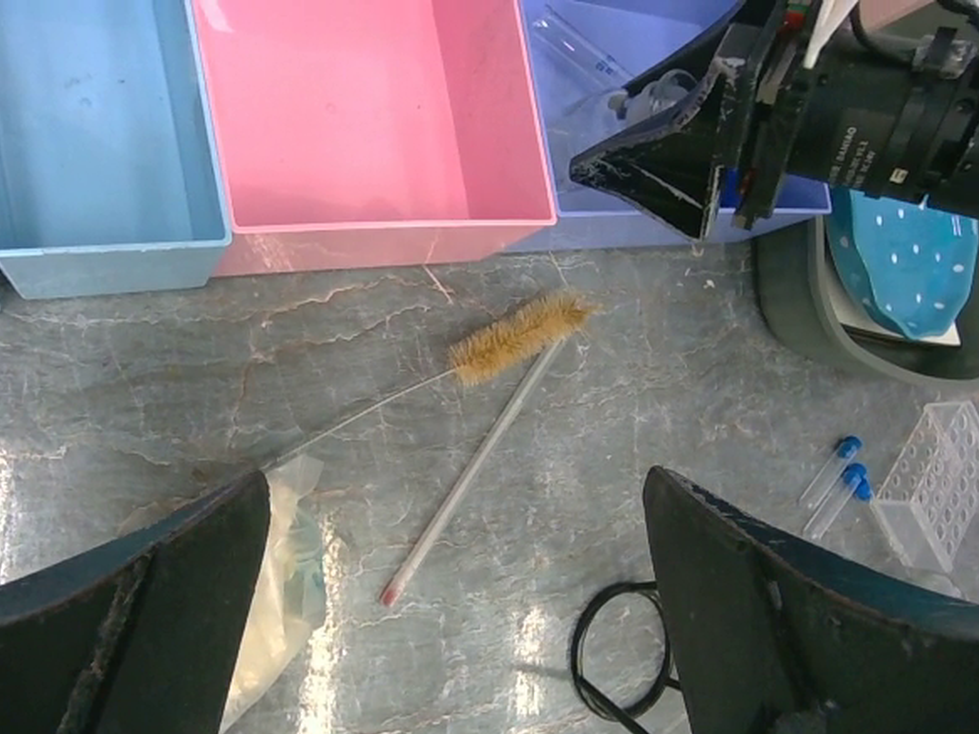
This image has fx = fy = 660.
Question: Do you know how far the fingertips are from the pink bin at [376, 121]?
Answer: Approximately 25.9 centimeters.

